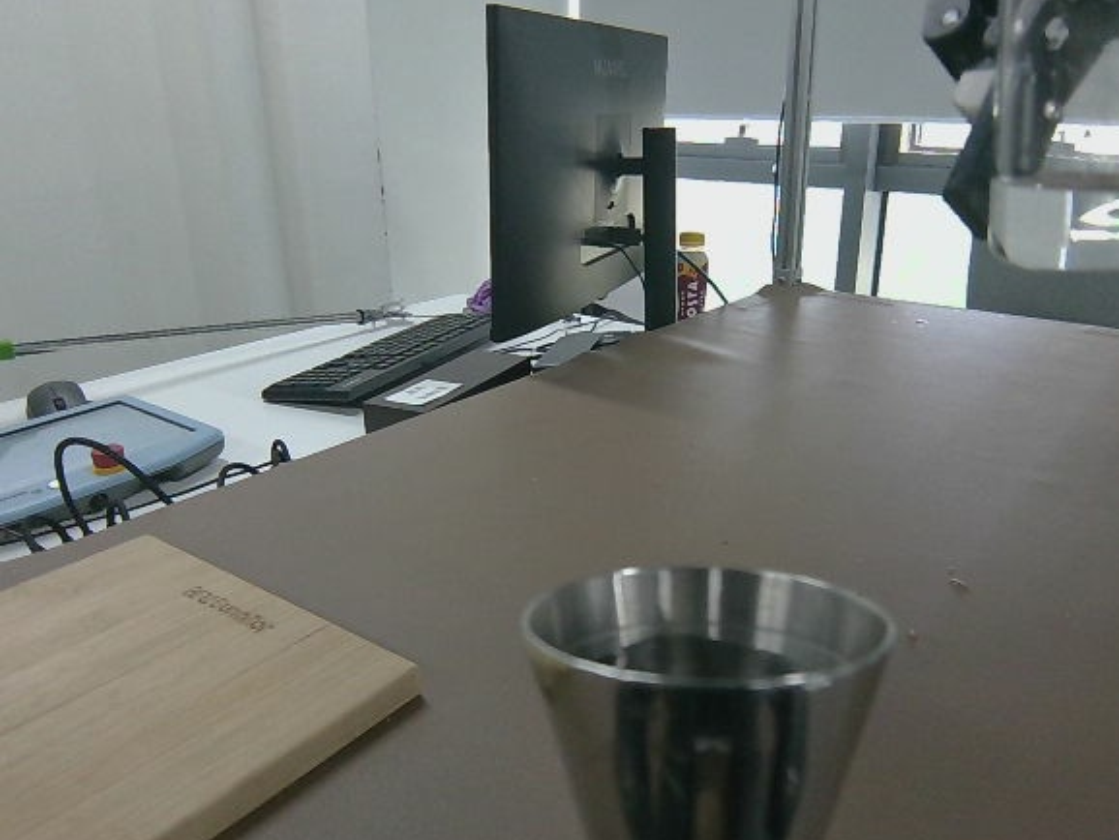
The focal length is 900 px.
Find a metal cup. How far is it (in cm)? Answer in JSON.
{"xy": [707, 693], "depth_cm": 9.8}
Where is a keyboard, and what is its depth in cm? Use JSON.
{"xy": [368, 370], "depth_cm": 119.3}
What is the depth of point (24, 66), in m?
2.18
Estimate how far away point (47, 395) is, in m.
1.09
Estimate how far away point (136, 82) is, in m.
2.40
